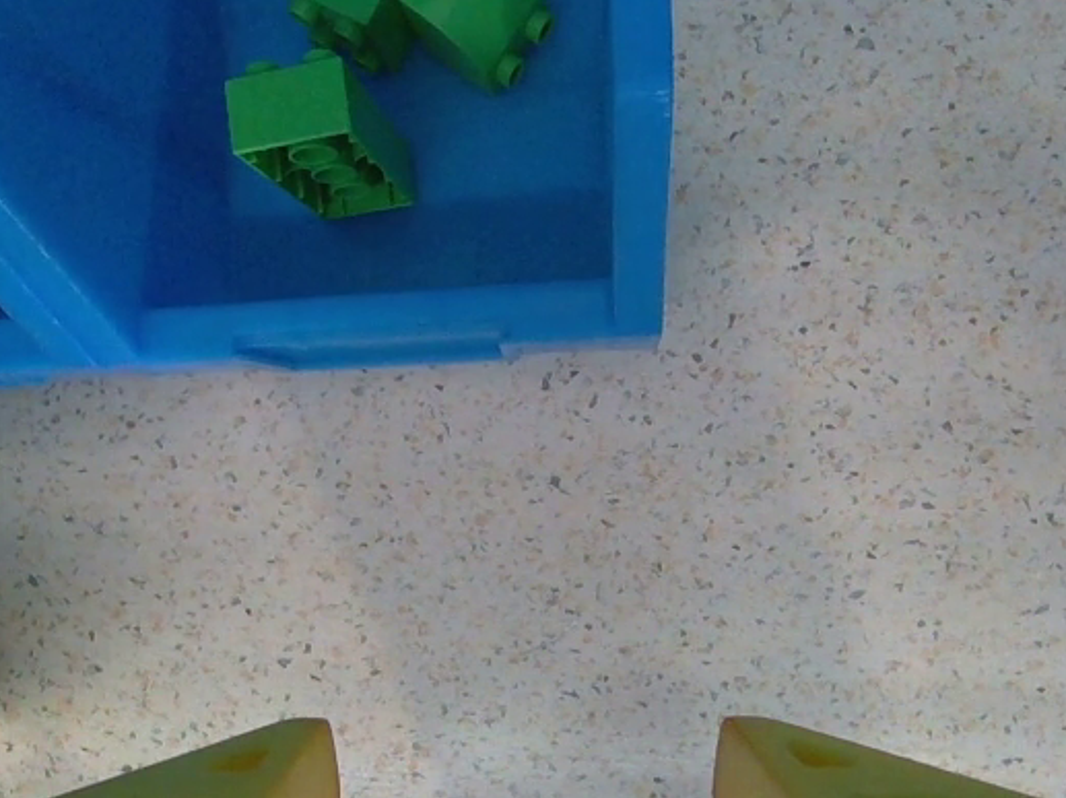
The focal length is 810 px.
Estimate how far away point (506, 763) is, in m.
0.262
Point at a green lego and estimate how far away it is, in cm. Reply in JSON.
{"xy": [310, 130], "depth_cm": 19.7}
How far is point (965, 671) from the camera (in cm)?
24.2
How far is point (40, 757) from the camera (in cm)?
28.5
